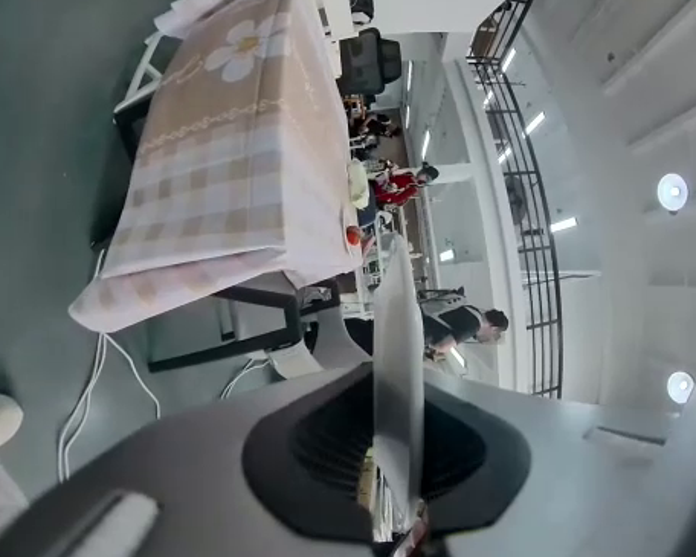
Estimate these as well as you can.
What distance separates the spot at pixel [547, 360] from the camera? It's about 10.0ft away.
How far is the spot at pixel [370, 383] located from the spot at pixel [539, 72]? It's about 20.5ft.
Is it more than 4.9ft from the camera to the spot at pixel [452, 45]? yep
